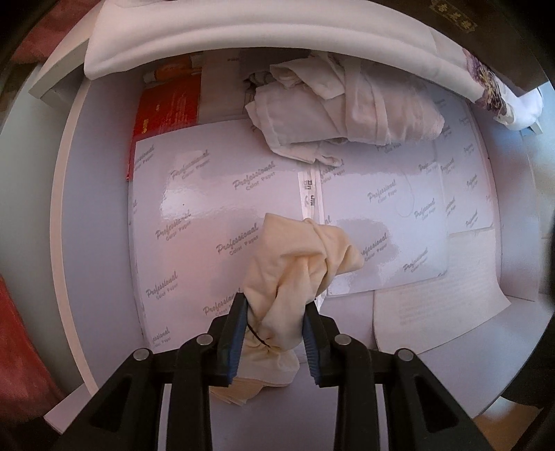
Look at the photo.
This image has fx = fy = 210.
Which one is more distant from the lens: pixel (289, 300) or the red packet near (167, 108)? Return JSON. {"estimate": "red packet near (167, 108)"}
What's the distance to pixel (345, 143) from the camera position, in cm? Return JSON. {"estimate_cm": 15.0}
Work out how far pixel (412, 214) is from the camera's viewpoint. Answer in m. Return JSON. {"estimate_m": 0.154}
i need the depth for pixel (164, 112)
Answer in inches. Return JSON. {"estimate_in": 6.3}
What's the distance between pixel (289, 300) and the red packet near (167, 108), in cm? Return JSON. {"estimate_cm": 20.1}
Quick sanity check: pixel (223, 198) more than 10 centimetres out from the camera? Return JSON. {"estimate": true}
